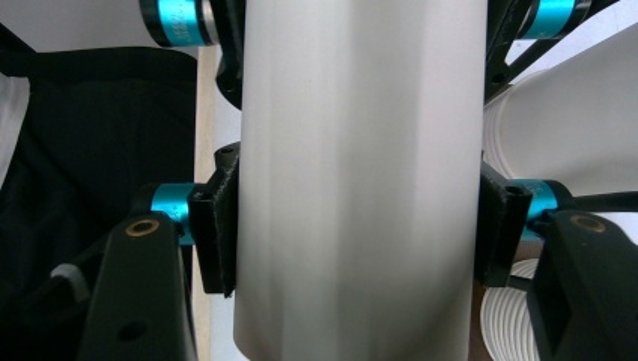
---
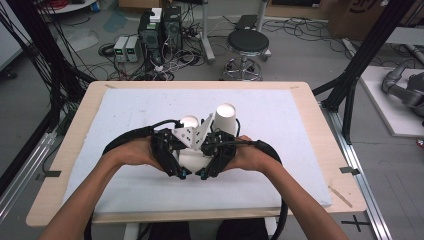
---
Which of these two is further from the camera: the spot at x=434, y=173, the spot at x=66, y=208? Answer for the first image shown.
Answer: The spot at x=66, y=208 is the farther one.
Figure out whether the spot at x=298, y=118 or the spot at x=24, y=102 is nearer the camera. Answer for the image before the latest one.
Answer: The spot at x=298, y=118 is the nearer one.
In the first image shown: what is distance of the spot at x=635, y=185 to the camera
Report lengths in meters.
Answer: It's about 0.120 m away.
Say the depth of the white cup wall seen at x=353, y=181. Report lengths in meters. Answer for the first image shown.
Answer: Roughly 0.065 m from the viewpoint.
